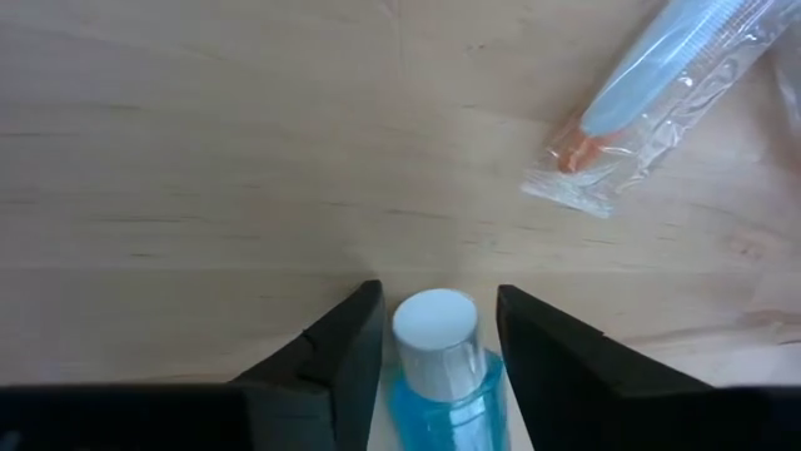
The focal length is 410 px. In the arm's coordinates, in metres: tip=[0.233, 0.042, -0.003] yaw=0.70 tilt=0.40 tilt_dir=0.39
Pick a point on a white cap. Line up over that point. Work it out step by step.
White cap: at (434, 320)
Spot straight below the gripper: (441, 300)
Gap right in the picture ≈ -0.006 m
Gap up in the picture ≈ 0.001 m
Picture right, in the arm's axes = (cos(yaw), sin(yaw)) = (cos(0.70), sin(0.70)) = (0.765, 0.644)
Picture up, in the arm's axes = (-sin(yaw), cos(yaw)) = (-0.644, 0.765)
Move = gap right * picture right + gap up * picture up = -0.006 * (0.765, 0.644) + 0.001 * (-0.644, 0.765) = (-0.005, -0.003) m
Target = tip + move = (0.233, 0.042) + (-0.005, -0.003) = (0.228, 0.039) m
Distance to move = sqrt((-0.005)^2 + (-0.003)^2) = 0.006 m
Already lined up (within 0.02 m)? 0.006 < 0.02, so yes
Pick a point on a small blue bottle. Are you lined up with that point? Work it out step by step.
Small blue bottle: at (448, 392)
Spot straight below the gripper: (441, 300)
Gap right in the picture ≈ -0.005 m
Gap up in the picture ≈ -0.017 m
Picture right, in the arm's axes = (cos(yaw), sin(yaw)) = (cos(0.70), sin(0.70)) = (0.765, 0.644)
Picture up, in the arm's axes = (-sin(yaw), cos(yaw)) = (-0.644, 0.765)
Move = gap right * picture right + gap up * picture up = -0.005 * (0.765, 0.644) + (-0.017) * (-0.644, 0.765) = (0.007, -0.016) m
Target = tip + move = (0.233, 0.042) + (0.007, -0.016) = (0.240, 0.026) m
Distance to move = sqrt(0.007^2 + (-0.016)^2) = 0.017 m
Lined up (within 0.02 m)? 0.017 < 0.02, so yes
